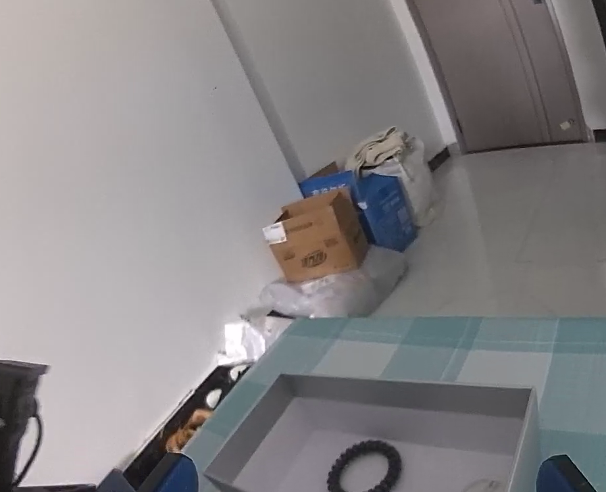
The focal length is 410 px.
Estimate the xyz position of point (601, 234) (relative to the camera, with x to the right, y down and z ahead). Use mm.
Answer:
(954, -91, 1071)

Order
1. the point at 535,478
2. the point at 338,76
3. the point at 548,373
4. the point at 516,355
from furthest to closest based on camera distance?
1. the point at 338,76
2. the point at 516,355
3. the point at 548,373
4. the point at 535,478

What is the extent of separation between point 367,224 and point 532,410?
1272mm

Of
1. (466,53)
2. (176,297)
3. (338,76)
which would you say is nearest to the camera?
(176,297)

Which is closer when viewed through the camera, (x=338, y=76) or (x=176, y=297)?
(x=176, y=297)

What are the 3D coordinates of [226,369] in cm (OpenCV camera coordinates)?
(-24.3, 37.0, 120.4)

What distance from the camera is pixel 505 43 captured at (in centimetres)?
196.4

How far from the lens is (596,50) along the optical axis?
1624 mm

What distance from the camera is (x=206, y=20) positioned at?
1.263 m

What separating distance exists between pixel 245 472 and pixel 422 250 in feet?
4.368

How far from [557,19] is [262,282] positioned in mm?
2086

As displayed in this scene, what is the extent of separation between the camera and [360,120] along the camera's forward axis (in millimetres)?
1889

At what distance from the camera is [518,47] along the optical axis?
6.319 feet

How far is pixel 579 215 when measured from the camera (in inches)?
48.80

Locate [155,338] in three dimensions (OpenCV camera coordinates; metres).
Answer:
(-0.429, 0.244, 1.096)

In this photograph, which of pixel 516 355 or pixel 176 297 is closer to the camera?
pixel 516 355

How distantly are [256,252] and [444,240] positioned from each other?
695 millimetres

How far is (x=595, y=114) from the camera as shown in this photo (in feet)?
5.943

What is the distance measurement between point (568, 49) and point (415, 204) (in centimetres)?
139.5

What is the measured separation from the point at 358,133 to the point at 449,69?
0.957m

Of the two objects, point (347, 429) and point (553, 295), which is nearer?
point (347, 429)

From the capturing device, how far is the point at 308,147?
1627 mm

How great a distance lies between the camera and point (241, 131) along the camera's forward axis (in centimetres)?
136.5
